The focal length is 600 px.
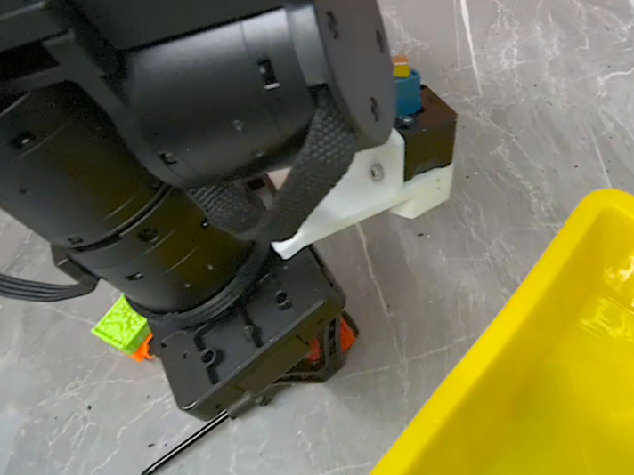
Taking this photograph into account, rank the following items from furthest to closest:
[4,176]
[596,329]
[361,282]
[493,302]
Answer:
1. [361,282]
2. [493,302]
3. [596,329]
4. [4,176]

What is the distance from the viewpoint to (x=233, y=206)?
195mm

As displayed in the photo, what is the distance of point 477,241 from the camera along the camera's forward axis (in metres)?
0.344

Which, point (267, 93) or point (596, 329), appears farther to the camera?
point (596, 329)

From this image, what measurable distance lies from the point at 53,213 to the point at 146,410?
180mm

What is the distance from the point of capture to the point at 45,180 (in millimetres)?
190

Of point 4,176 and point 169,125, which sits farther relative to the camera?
point 4,176

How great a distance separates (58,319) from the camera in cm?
40.8

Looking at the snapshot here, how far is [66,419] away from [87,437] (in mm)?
19

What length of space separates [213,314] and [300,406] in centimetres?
10.2

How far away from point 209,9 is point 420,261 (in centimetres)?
23.4

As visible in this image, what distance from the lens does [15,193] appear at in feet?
0.631

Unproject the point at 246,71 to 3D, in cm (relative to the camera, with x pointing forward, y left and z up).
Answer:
(14.6, 1.5, 3.7)

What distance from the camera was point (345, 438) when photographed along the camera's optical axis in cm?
30.8

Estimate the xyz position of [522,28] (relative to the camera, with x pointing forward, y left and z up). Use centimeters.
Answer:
(43.1, -15.8, 15.2)

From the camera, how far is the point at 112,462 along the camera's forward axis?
344 mm

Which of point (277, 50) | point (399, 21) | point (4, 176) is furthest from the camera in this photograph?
point (399, 21)

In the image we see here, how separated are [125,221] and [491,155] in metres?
0.244

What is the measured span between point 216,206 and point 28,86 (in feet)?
0.184

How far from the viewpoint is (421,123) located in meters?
0.257

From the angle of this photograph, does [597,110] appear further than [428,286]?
Yes

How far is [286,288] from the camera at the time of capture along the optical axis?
245mm

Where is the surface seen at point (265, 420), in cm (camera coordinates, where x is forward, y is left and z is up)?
(32.7, 2.2, -8.7)
